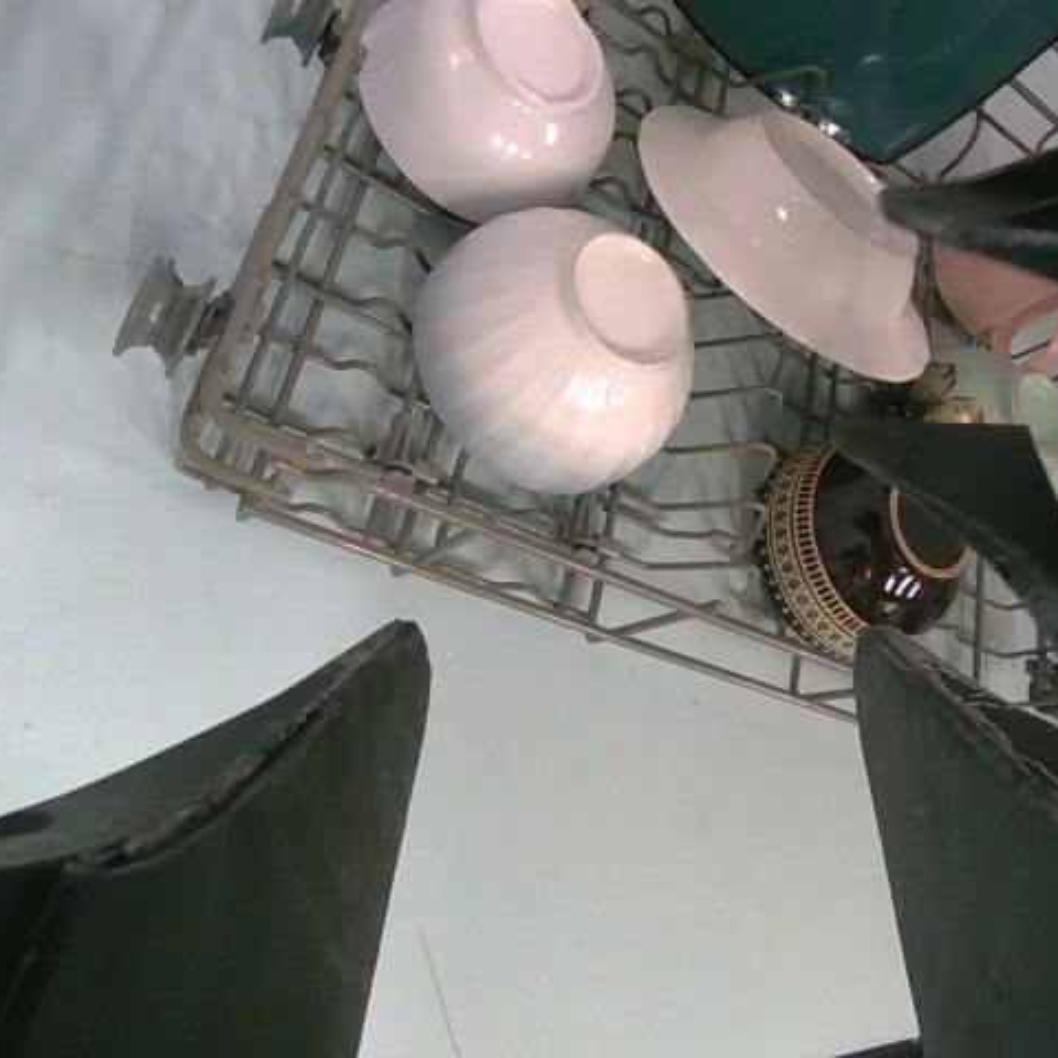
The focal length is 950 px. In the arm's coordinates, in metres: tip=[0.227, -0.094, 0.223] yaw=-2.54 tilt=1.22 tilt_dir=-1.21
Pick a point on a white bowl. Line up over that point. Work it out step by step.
White bowl: pixel (554, 331)
Spot straight below the gripper: (292, 725)
Offset right in the picture: about 0.062 m
Offset up in the picture: about 0.136 m
Picture right, in the arm's axes = (cos(yaw), sin(yaw)) = (cos(-2.54), sin(-2.54)) = (-0.824, -0.566)
Picture up, in the arm's axes = (-sin(yaw), cos(yaw)) = (0.566, -0.824)
Move = offset right * picture right + offset up * picture up = 0.062 * (-0.824, -0.566) + 0.136 * (0.566, -0.824) = (0.026, -0.147) m
Target = tip + move = (0.227, -0.094) + (0.026, -0.147) = (0.253, -0.241) m
Length of the move = sqrt(0.026^2 + (-0.147)^2) = 0.149 m
Lined up before moving (within 0.02 m)? 0.149 >= 0.02, so no
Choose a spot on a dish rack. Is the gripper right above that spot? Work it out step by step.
Dish rack: pixel (314, 435)
Spot straight below the gripper: (292, 725)
Offset right in the picture: about -0.004 m
Offset up in the picture: about 0.104 m
Picture right, in the arm's axes = (cos(yaw), sin(yaw)) = (cos(-2.54), sin(-2.54)) = (-0.824, -0.566)
Picture up, in the arm's axes = (-sin(yaw), cos(yaw)) = (0.566, -0.824)
Move = offset right * picture right + offset up * picture up = -0.004 * (-0.824, -0.566) + 0.104 * (0.566, -0.824) = (0.062, -0.083) m
Target = tip + move = (0.227, -0.094) + (0.062, -0.083) = (0.289, -0.177) m
Length of the move = sqrt(0.062^2 + (-0.083)^2) = 0.104 m
Lined up (within 0.02 m)? 0.104 >= 0.02, so no
